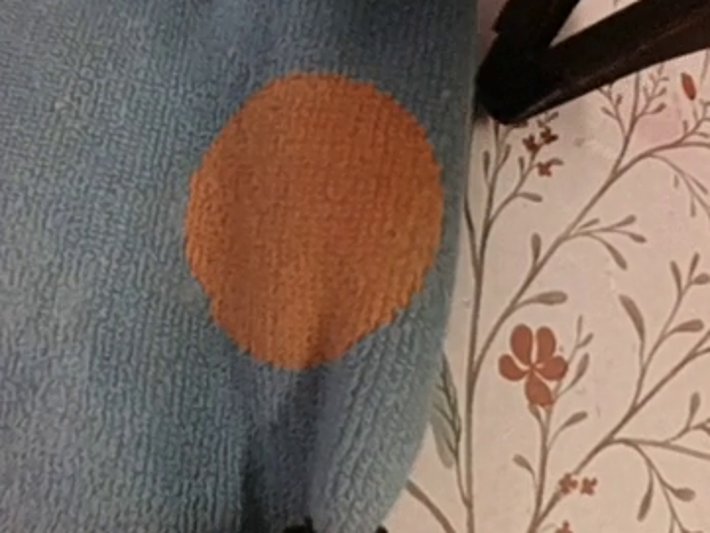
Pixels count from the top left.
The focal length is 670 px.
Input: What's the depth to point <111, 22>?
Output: ~11.3 cm
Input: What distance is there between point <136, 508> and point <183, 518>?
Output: ~0.7 cm
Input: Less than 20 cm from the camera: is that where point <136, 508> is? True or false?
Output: True
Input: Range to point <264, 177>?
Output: ~10.2 cm
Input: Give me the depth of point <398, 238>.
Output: ~9.5 cm
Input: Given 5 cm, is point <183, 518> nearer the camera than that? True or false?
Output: False
